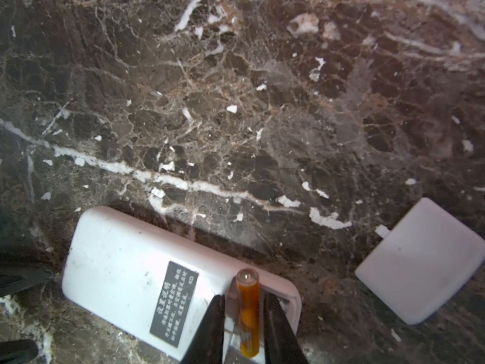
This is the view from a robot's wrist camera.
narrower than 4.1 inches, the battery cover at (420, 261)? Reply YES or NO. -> YES
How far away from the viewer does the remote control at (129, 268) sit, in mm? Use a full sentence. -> Along the camera's viewing axis, the remote control at (129, 268) is 111 millimetres out.
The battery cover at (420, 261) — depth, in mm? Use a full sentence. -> The battery cover at (420, 261) lies at roughly 94 millimetres from the camera.
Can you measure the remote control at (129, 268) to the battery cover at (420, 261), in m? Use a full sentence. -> A straight line from the remote control at (129, 268) to the battery cover at (420, 261) would be 0.14 metres long.
